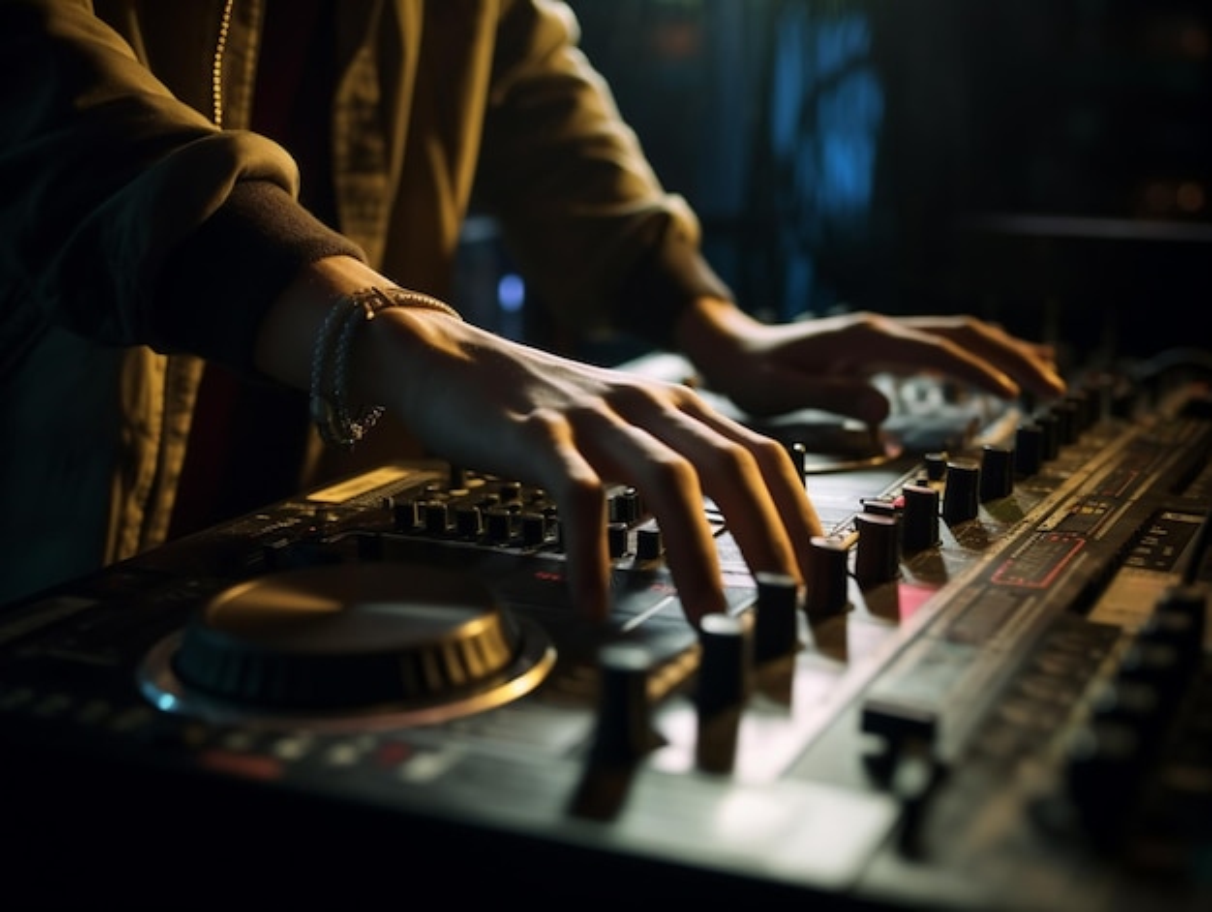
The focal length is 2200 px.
Measured end to end, the silver bracelet seen at (337, 357) is approximately 71 mm.
In this image, the depth of the jacket cuff seen at (239, 272) is roughly 957 mm.
Measured end to end, the jog wheel seen at (347, 649) is approximately 146 mm.
The camera is separated from the jog wheel seen at (347, 649) by 780 mm.
